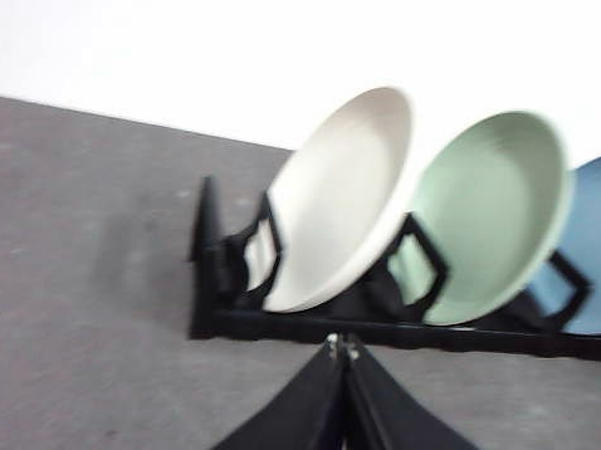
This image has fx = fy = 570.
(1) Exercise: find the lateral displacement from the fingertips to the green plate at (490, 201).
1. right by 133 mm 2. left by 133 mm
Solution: 1
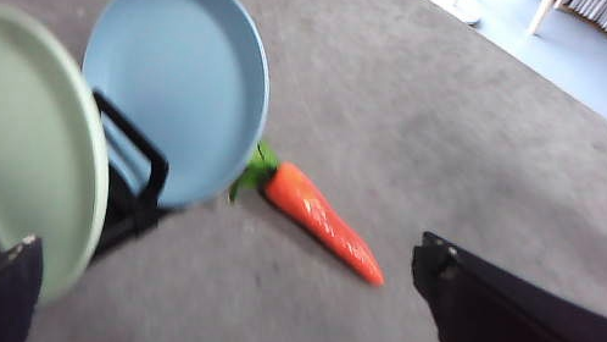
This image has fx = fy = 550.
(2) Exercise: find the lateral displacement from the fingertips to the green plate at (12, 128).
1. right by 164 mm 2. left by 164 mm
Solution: 2
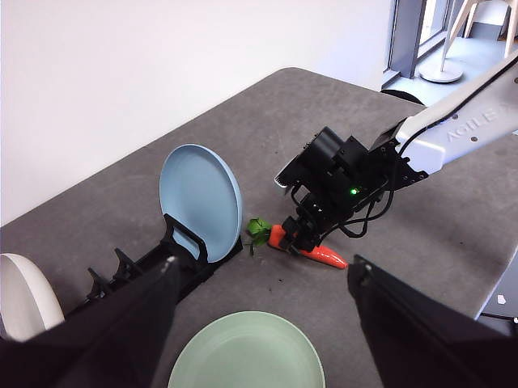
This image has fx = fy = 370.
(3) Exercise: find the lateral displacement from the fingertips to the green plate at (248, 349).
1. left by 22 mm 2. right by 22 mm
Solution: 1
